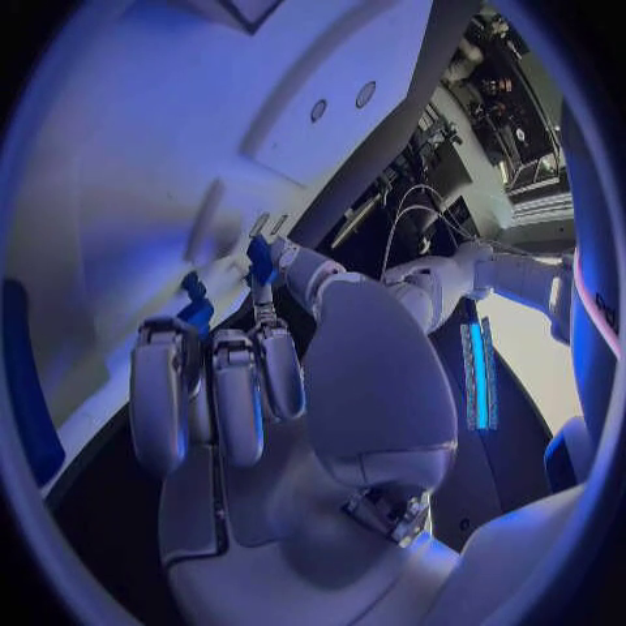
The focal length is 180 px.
**How far back from the lens is point (331, 124)? Give it in cm. Don't use digits.**
Nine centimetres.

**Give the depth of point (442, 163) relative to the camera. Give it in cm. Don't use digits.**
Eighty-seven centimetres.

**Need depth of point (240, 137) from the camera. Give it in cm. Don't use digits.**
Six centimetres.

**Find the depth of point (230, 163). Give it in cm. Don't use digits.**
Seven centimetres.

**Tell me how far into the scene point (180, 222) sits, measured from the camera. Give it in cm. Don't use digits.**
Seven centimetres.

